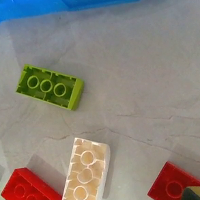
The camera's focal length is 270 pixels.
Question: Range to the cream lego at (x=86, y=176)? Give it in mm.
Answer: 240 millimetres or so.

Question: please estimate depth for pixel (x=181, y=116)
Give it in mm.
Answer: I'd estimate 242 millimetres.

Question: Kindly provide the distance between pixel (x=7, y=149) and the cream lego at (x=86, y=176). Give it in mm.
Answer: 107 millimetres

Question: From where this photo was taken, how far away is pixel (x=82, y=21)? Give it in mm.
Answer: That's 286 millimetres.

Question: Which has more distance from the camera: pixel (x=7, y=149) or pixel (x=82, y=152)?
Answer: Pixel (x=7, y=149) is more distant.

